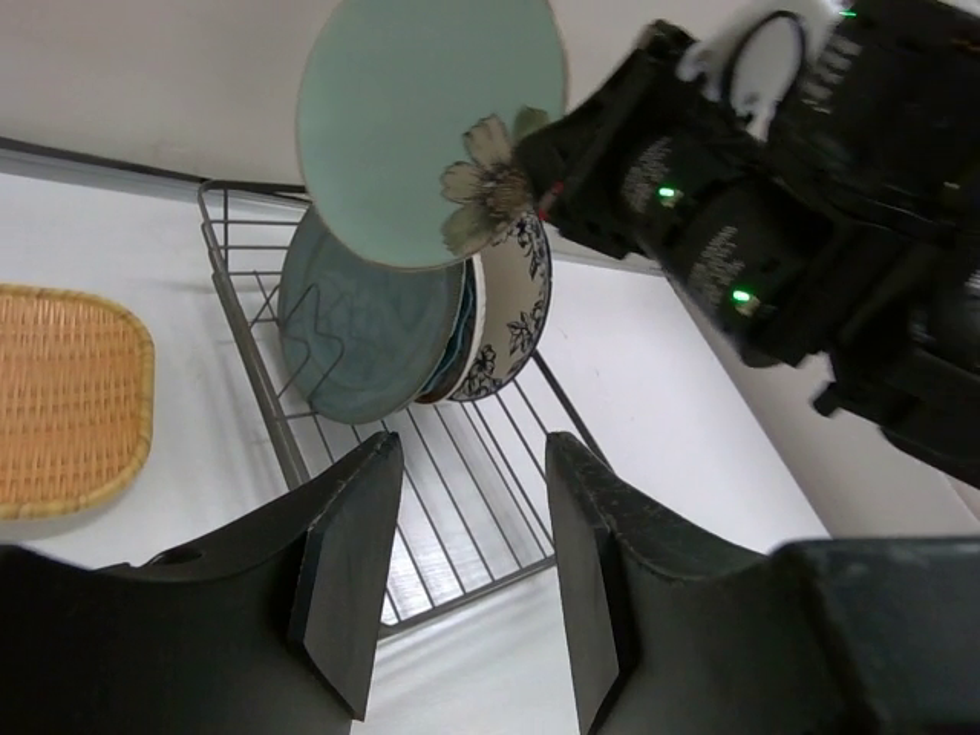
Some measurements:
if the gripper shifts left, is it moving away from the pale mint plate near [420, 91]?
Answer:
Nope
Which way in the frame, right or left, does the teal plate near [365, 329] need to be nudged to align with the gripper?
Answer:
right
